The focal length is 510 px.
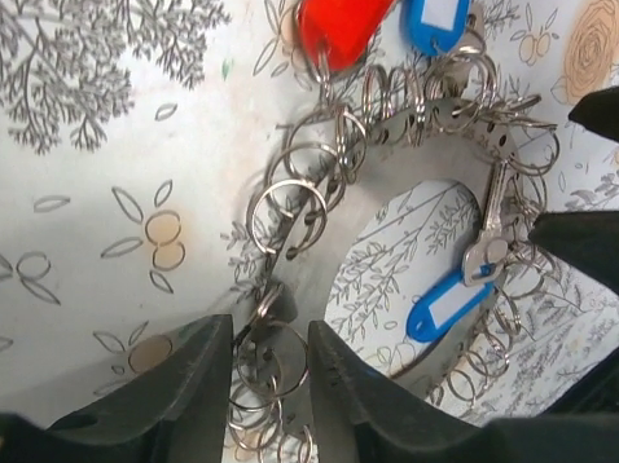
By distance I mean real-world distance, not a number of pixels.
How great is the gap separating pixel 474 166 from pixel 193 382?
0.143m

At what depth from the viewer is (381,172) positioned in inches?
6.58

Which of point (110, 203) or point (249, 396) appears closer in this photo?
point (110, 203)

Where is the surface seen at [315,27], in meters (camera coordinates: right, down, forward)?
(0.001, -0.050, 0.130)

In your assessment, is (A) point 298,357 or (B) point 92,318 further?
(A) point 298,357

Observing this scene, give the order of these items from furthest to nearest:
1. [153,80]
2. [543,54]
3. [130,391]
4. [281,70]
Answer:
1. [543,54]
2. [281,70]
3. [153,80]
4. [130,391]

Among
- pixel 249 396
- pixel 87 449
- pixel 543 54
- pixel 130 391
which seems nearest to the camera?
pixel 87 449

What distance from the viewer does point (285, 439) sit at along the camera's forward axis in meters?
0.185

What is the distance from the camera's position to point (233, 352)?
0.146m

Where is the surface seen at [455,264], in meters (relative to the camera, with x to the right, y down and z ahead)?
(0.060, 0.014, 0.215)

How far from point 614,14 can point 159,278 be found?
0.216 m

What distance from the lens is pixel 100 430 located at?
6.6 centimetres

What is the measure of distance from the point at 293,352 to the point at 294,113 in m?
0.078

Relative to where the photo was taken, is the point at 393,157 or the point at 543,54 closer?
the point at 393,157

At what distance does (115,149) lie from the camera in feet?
0.370

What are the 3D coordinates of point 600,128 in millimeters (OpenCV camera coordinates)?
(102, -36, 187)

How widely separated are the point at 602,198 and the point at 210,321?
239 mm

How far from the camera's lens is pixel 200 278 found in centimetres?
13.8

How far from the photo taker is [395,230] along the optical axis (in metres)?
0.184

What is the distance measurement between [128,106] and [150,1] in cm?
2.2

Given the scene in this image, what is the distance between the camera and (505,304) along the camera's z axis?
0.256m

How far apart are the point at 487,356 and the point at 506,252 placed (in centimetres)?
6.4

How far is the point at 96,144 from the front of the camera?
0.110 meters
